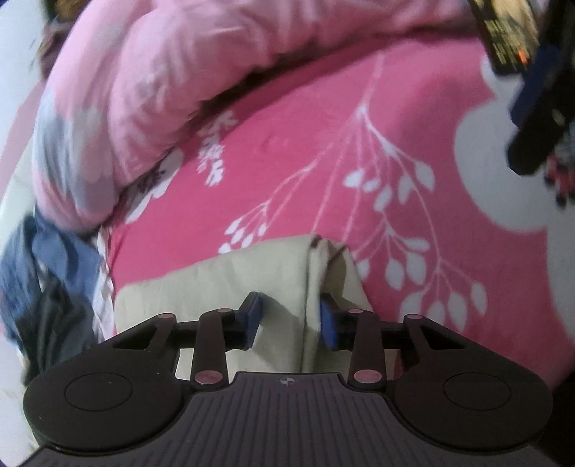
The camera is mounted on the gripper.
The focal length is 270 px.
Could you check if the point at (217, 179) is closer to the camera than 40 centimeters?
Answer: yes
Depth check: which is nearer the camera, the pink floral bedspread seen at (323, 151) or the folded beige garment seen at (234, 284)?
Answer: the folded beige garment
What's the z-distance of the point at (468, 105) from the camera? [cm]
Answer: roughly 15.5 centimeters
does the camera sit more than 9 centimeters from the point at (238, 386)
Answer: no
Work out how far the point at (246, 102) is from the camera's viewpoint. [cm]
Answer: roughly 29.7 centimeters
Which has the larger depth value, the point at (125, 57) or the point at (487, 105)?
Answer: the point at (125, 57)
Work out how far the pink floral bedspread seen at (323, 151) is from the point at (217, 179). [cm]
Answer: roughly 13.2 centimeters
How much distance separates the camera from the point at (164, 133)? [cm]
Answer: roughly 30.5 centimeters
